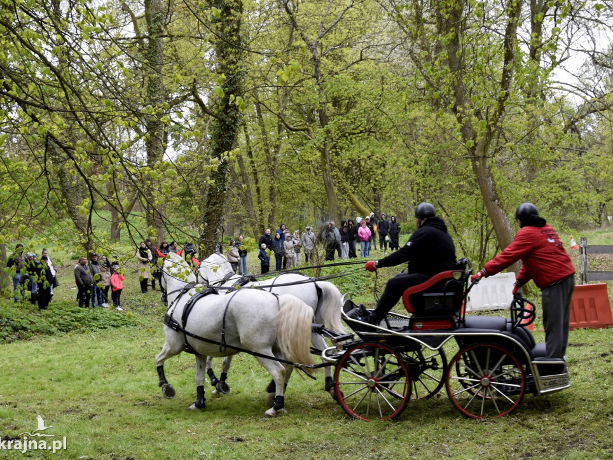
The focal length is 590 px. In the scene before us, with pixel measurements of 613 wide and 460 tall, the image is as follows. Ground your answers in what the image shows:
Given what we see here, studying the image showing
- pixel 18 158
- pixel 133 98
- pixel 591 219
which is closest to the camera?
pixel 133 98

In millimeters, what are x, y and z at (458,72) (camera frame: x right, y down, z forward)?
(2377, -2472, 9229)

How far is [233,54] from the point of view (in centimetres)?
1278

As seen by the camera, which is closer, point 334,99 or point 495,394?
point 495,394

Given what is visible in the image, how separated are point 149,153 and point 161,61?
2.69 metres

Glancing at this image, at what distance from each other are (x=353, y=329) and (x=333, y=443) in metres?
1.31

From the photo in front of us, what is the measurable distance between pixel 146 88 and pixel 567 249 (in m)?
19.1

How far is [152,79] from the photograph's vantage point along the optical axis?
1506 cm

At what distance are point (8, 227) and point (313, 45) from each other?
14.4m

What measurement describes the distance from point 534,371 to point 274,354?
3084mm

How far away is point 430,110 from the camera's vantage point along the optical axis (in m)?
15.7

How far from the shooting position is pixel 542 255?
5.96m

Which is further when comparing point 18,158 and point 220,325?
point 18,158

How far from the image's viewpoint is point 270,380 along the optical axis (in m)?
8.22

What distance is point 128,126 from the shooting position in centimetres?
630

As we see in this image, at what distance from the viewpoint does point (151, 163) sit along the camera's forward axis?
11.5m

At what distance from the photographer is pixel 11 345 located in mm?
13246

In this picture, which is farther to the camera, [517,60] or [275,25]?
[275,25]

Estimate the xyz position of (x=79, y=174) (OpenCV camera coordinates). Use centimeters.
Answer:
(-228, -56, 589)

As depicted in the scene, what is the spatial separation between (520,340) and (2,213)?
31.8ft

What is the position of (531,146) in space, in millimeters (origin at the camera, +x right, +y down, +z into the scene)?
(5382, -1989, 14073)

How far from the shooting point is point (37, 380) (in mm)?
9724

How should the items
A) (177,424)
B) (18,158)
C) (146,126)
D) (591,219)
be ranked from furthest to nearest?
(591,219) > (18,158) > (177,424) > (146,126)
